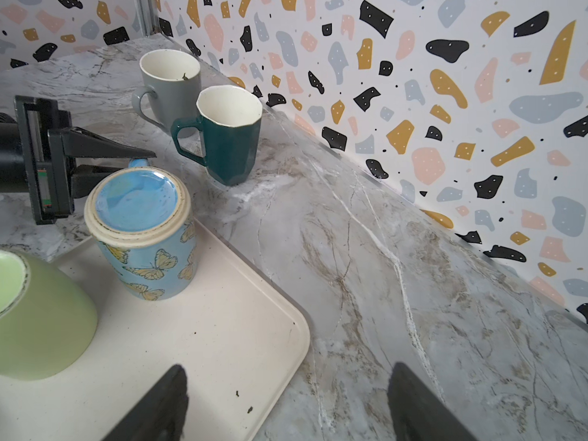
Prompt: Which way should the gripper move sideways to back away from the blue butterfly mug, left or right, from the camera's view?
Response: Right

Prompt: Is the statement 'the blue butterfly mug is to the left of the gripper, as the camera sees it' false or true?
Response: True

